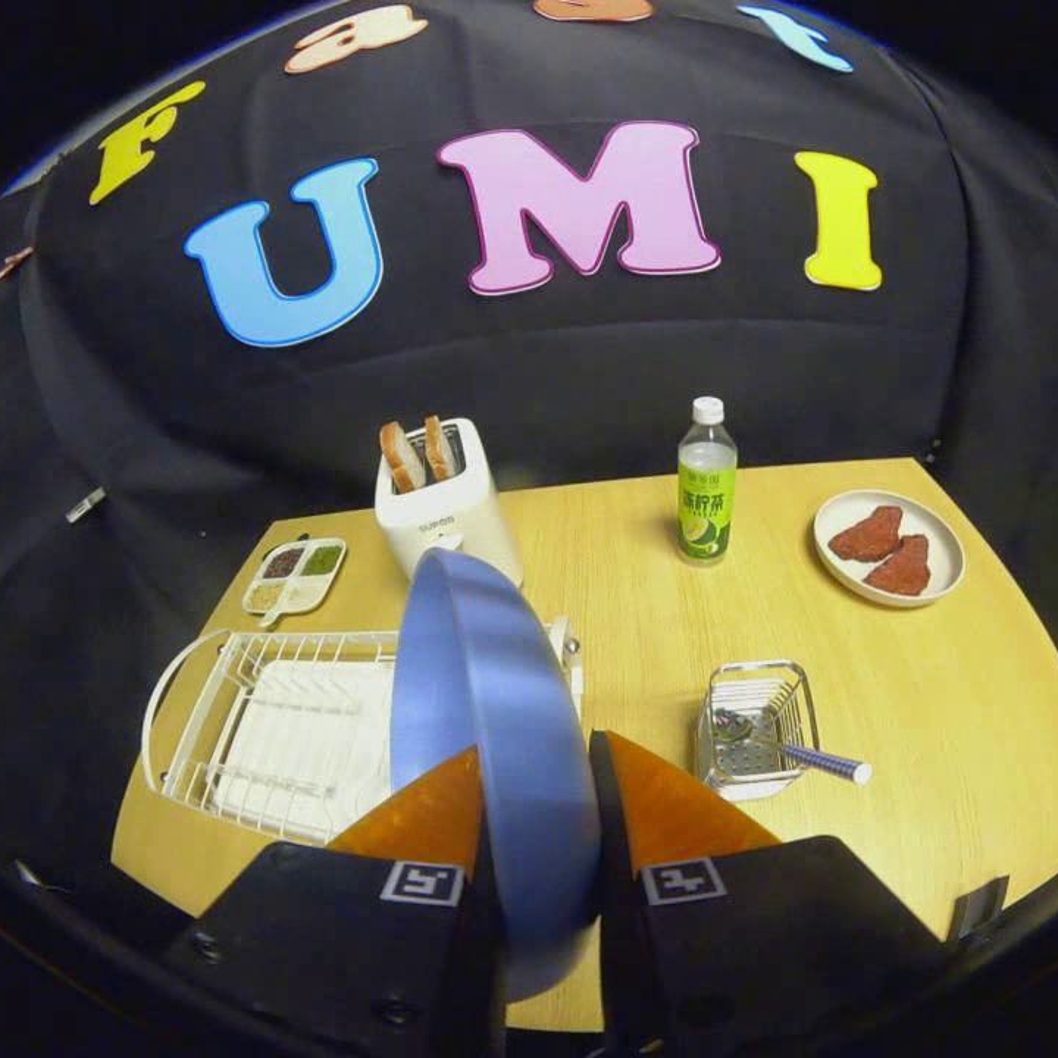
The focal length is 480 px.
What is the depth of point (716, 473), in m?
0.436
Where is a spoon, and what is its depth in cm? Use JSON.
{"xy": [732, 725], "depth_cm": 34.5}
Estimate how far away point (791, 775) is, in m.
0.260
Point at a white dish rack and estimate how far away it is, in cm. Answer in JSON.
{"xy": [282, 751], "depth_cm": 38.6}
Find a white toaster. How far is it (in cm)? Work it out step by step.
Position in the image: (445, 516)
Edges: (385, 535), (498, 497)
Size in pixels = √((498 - 385)² + (535 - 497)²) = 119 px
Actual size ≈ 11.4 cm
Depth = focal length · actual size / size in pixels = 480 · 11.4 / 119 = 46.0 cm
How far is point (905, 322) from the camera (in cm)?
58.1
